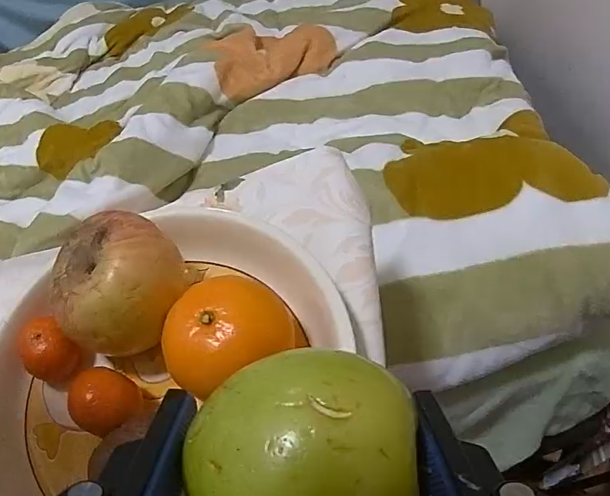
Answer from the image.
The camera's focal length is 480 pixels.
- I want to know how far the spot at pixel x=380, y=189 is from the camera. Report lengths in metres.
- 0.465 metres
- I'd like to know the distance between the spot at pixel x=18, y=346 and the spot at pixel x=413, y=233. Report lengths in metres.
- 0.329 metres
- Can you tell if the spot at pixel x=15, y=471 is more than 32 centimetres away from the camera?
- no
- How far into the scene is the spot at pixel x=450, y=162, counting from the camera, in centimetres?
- 45.1 centimetres
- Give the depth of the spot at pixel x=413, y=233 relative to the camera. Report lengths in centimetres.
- 41.8 centimetres
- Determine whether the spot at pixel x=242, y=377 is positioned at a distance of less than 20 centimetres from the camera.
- yes
